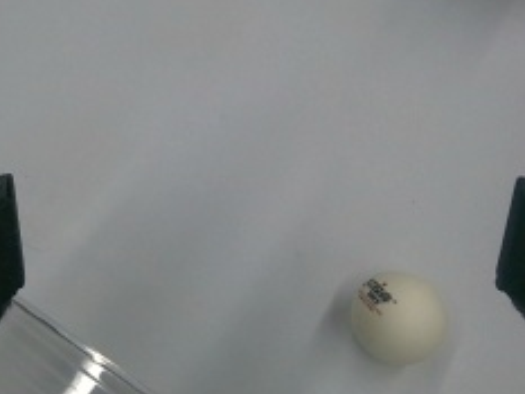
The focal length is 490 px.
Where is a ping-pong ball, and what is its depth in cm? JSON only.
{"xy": [397, 311], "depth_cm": 19.9}
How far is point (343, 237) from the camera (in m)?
0.261
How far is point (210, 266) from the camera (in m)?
0.257
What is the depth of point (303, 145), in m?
0.298
